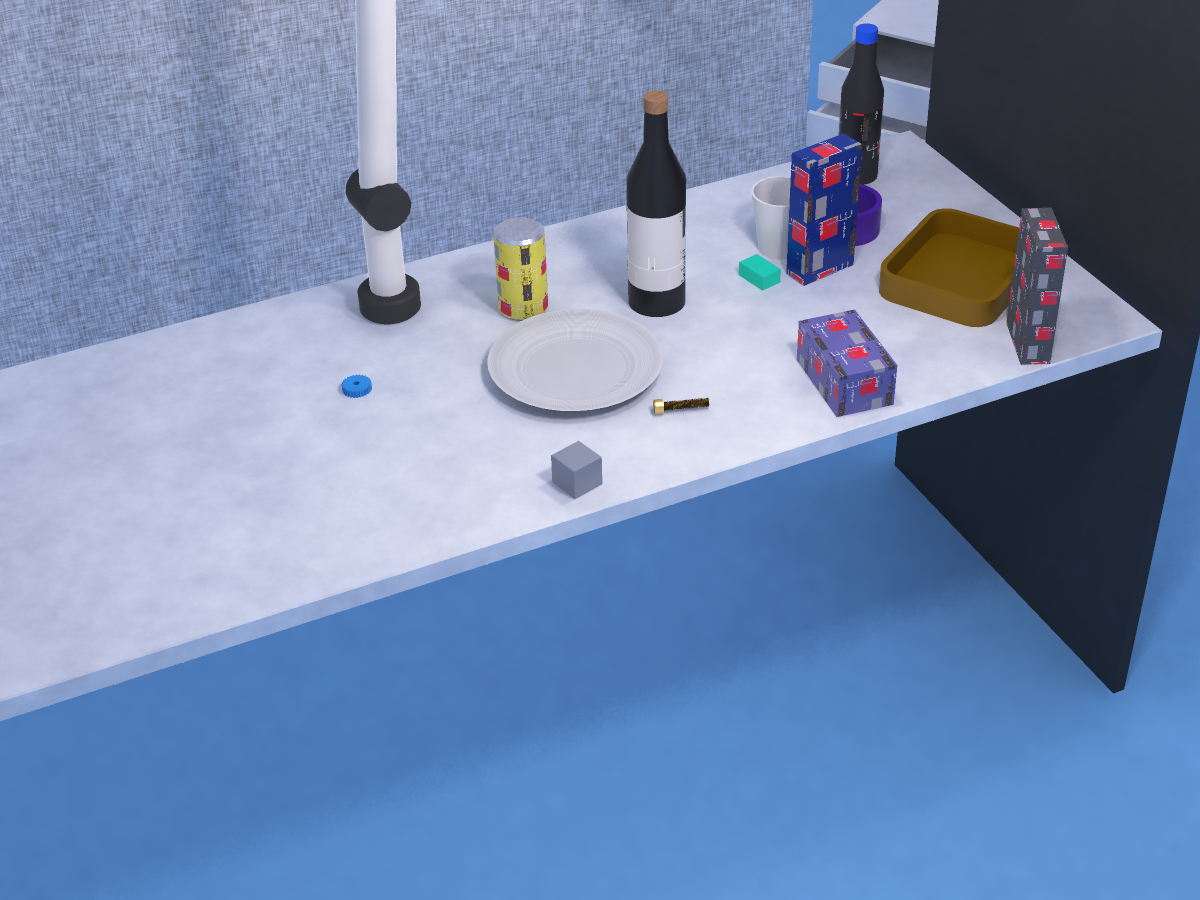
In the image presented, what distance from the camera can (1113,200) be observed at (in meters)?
2.472

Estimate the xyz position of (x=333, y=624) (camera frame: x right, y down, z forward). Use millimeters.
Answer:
(-425, 278, 2974)

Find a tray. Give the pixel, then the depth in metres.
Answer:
[953, 268], 2.514 metres

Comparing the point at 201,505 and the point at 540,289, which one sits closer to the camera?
the point at 201,505

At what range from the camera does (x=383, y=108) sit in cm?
227.5

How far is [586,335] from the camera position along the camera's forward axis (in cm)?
240.5

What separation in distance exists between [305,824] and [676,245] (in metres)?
0.984

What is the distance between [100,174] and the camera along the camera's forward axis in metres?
2.644

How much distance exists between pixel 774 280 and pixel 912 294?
186mm

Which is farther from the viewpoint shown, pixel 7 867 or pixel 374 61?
pixel 7 867

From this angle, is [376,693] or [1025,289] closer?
[1025,289]

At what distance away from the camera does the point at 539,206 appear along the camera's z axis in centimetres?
300.3

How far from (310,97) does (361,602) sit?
0.958 m

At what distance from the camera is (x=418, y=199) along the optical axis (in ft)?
9.503

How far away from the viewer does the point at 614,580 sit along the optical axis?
3.040 m

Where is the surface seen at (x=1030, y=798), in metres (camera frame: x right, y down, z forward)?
(0.613, 0.496, 2.658)

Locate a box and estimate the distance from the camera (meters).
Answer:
(846, 363), 2.249 meters

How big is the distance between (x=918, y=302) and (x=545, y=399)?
52.0cm

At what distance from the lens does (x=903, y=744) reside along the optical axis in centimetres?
274.5
